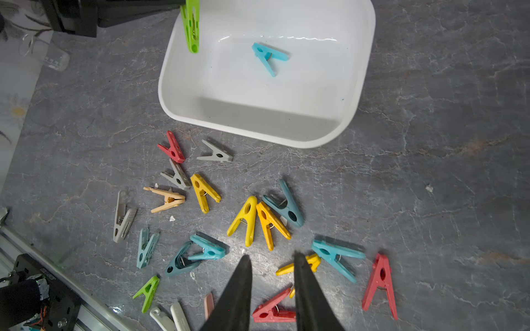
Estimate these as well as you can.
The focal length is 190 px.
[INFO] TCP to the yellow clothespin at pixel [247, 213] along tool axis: 12.8 cm
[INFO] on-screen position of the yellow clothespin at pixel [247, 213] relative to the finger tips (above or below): above
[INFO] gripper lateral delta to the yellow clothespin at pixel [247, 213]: left: 2.9 cm
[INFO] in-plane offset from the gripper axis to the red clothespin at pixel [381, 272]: right: 11.8 cm, down: 9.9 cm
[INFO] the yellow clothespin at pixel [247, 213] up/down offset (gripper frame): down: 7.9 cm
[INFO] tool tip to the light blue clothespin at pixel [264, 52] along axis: 23.6 cm
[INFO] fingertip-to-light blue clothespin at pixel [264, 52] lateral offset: left: 0.9 cm
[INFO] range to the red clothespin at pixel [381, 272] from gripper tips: 16.7 cm
